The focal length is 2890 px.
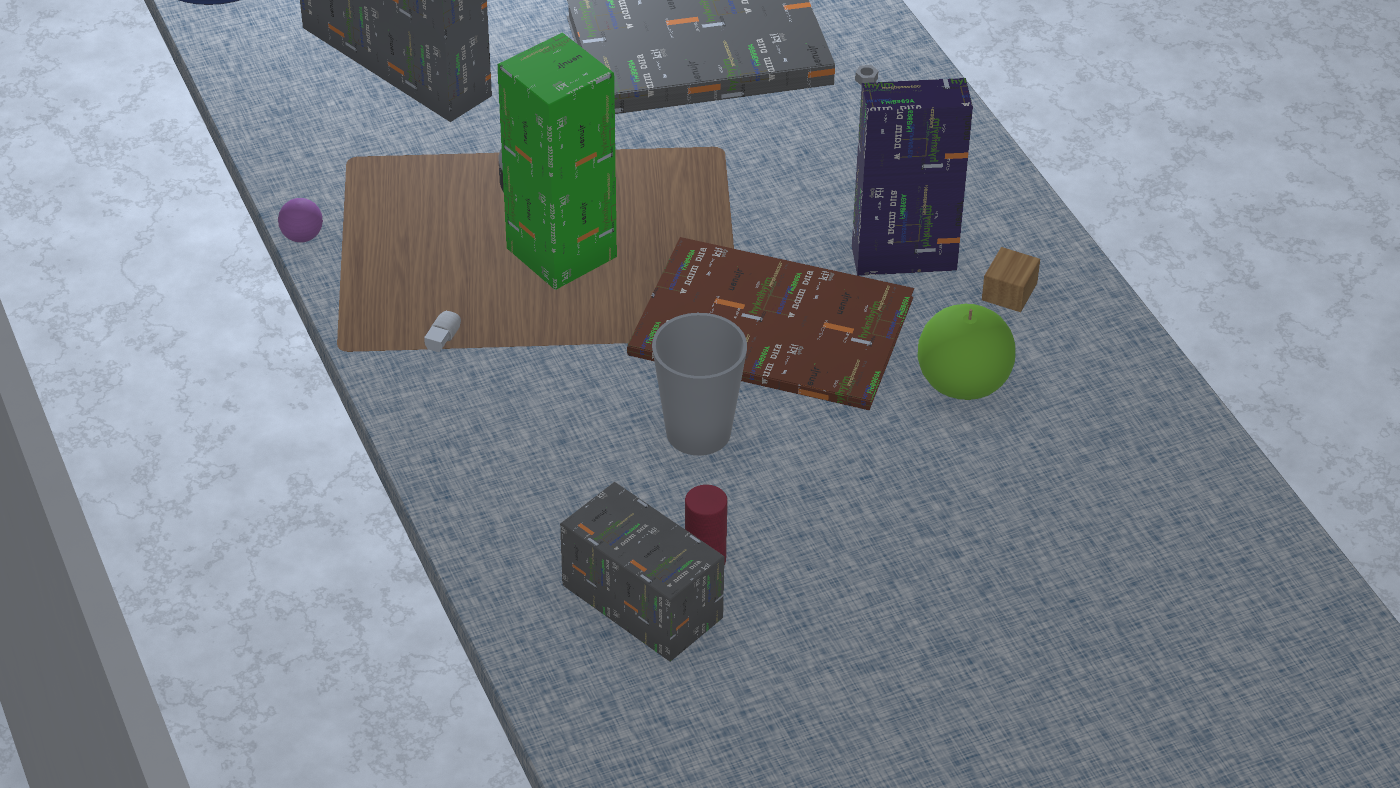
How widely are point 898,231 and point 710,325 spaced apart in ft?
0.78

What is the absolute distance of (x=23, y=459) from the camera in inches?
66.57

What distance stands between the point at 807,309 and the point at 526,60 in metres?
0.33

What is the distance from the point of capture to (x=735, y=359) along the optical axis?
7.821 ft

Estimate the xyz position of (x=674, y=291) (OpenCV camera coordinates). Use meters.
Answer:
(-0.022, -0.090, 2.533)

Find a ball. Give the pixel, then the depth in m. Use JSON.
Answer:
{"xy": [300, 220], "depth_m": 2.563}

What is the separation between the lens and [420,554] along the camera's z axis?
2349 mm

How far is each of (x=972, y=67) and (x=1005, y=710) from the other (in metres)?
1.71

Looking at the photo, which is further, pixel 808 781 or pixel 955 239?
pixel 955 239

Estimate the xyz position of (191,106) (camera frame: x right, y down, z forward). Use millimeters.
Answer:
(-655, -370, 3715)

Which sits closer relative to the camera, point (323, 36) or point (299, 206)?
point (299, 206)

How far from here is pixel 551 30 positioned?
2815 millimetres

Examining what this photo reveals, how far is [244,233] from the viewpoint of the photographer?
139.43 inches

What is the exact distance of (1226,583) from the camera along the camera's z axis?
2.31m

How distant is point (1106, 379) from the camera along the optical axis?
247.6cm

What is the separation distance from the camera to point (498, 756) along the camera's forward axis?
297.1 cm

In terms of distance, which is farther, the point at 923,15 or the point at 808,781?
the point at 923,15

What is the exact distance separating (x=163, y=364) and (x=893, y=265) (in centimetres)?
114.5

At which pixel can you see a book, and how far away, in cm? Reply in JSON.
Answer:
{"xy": [702, 48], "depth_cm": 275.6}
